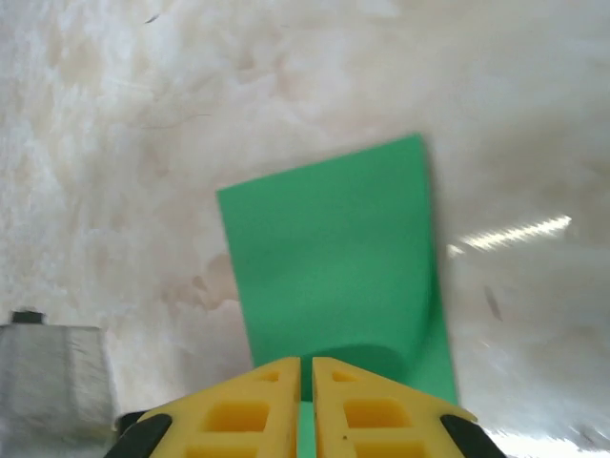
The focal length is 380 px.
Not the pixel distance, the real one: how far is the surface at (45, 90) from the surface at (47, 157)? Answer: about 6.0 cm
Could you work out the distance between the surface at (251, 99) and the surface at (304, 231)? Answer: about 6.8 cm
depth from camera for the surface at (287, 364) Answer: about 8.4 cm
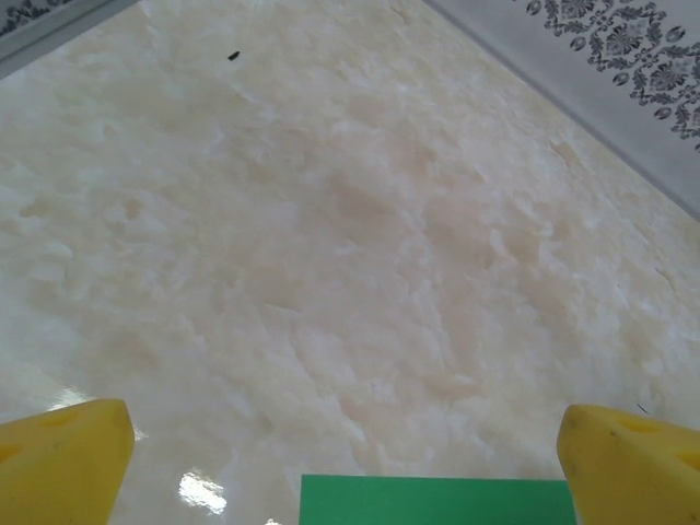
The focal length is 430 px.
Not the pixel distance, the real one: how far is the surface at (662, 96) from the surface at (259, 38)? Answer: about 41.0 cm
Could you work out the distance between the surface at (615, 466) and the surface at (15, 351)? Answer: about 24.3 cm
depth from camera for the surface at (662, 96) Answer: about 44.1 cm
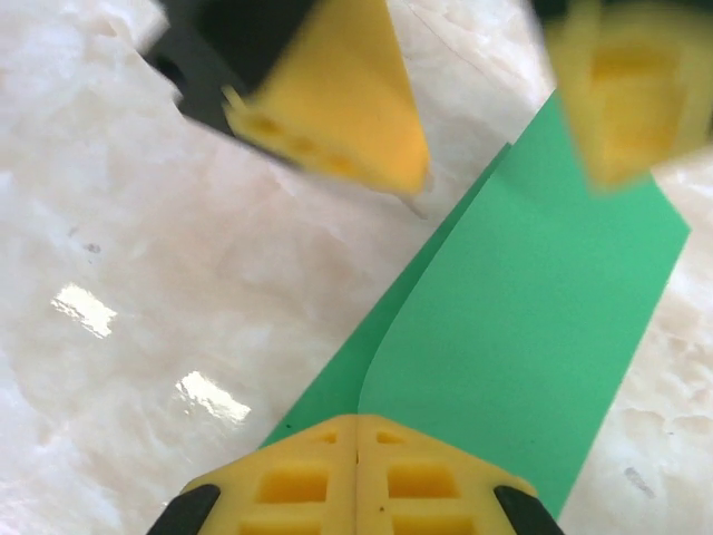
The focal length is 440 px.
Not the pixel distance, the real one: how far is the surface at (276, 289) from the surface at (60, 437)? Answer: about 8.5 cm
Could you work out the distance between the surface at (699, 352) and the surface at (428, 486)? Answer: about 20.2 cm
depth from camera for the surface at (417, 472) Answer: about 7.0 cm
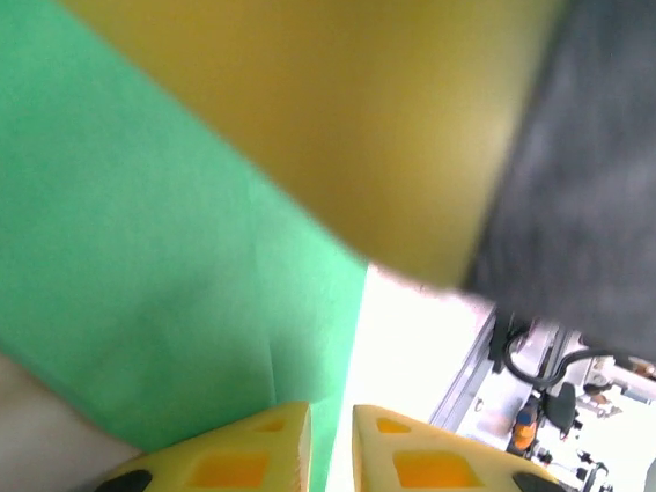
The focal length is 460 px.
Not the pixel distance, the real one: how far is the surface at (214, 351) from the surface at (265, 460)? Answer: about 1.8 cm
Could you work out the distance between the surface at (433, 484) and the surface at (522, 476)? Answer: about 1.6 cm
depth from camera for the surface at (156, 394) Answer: about 6.5 cm
